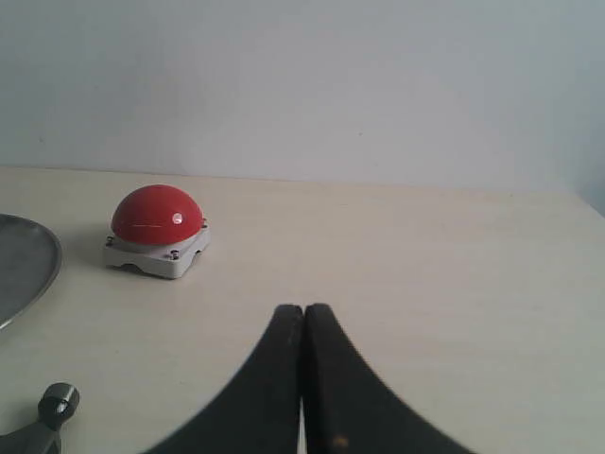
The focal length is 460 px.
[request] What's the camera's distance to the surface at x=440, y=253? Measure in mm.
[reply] 542 mm
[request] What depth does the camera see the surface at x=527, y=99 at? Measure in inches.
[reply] 25 in
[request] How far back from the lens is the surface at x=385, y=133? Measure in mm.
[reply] 659 mm
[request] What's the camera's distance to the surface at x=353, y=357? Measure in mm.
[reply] 90 mm
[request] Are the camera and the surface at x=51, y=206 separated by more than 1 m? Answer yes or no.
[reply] no
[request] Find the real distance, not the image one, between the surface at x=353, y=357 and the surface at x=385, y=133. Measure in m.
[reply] 0.60 m
